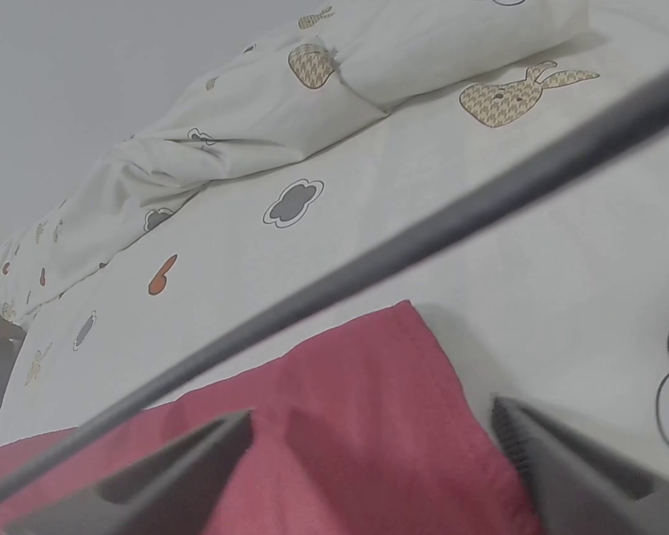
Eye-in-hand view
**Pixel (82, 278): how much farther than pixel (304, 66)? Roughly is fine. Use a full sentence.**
Relative to the camera, pixel (82, 278) is deeper than pixel (304, 66) by 25 centimeters.

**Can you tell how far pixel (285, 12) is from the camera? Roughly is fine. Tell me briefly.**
The range from the camera to pixel (285, 12) is 62 centimeters.

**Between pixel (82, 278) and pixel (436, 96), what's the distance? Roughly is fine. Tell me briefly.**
distance from pixel (82, 278) to pixel (436, 96) is roughly 55 centimeters

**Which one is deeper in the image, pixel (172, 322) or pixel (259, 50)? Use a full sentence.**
Seen from the camera, of pixel (259, 50) and pixel (172, 322) the further one is pixel (259, 50).

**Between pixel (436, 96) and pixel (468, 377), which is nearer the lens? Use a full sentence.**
In this photo, of pixel (468, 377) and pixel (436, 96), the one closer to the camera is pixel (468, 377).

